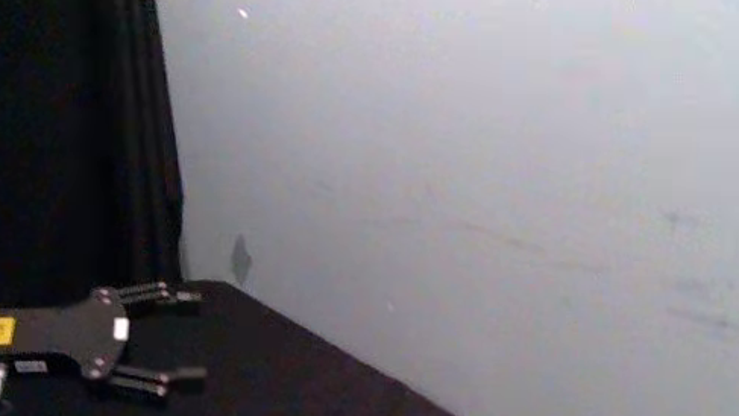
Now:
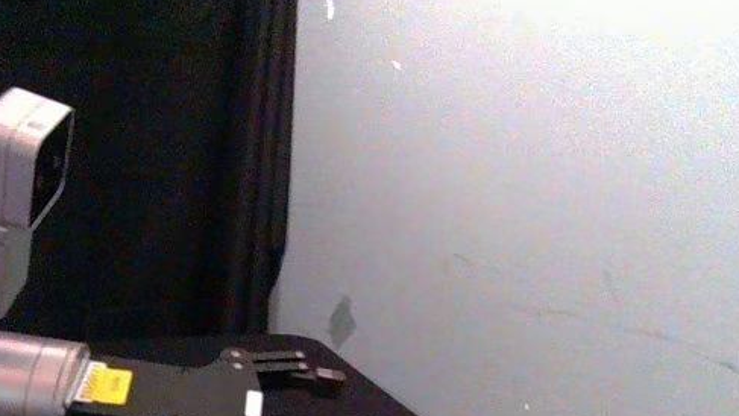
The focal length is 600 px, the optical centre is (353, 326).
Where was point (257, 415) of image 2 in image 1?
[124, 336]
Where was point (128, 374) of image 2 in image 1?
[10, 320]
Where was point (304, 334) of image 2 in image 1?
[213, 276]
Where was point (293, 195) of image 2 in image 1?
[180, 148]
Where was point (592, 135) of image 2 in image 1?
[401, 61]
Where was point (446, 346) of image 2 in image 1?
[324, 266]
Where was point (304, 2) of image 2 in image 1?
out of view
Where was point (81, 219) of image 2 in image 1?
out of view
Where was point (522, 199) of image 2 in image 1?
[359, 125]
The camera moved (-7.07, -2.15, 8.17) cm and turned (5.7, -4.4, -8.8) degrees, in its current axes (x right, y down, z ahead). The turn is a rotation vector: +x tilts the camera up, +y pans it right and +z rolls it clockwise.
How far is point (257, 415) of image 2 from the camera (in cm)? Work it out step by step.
In image 1: (124, 336)
Lens distortion: small
With the camera's turn undone = (124, 336) rotated by (-5.7, 4.4, 8.8) degrees = (171, 364)
Disparity in x = 171 - 257 = -86 px
Pixels from centre = 171 - 353 = -182 px
Depth = (focal length · move right - pixels from centre · move ahead) / disparity = (600 · (-7.07) - (-182) · 8.17) / (-86) = (-4242 - (-1486.94)) / (-86) = -2755.06 / (-86) = 32.0 cm
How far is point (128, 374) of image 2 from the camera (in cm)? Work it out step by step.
In image 1: (10, 320)
Lens distortion: small
With the camera's turn undone = (10, 320) rotated by (-5.7, 4.4, 8.8) degrees = (69, 332)
Disparity in x = 69 - 128 = -59 px
Pixels from centre = 69 - 353 = -284 px
Depth = (focal length · move right - pixels from centre · move ahead) / disparity = (600 · (-7.07) - (-284) · 8.17) / (-59) = (-4242 - (-2320.28)) / (-59) = -1921.72 / (-59) = 32.6 cm
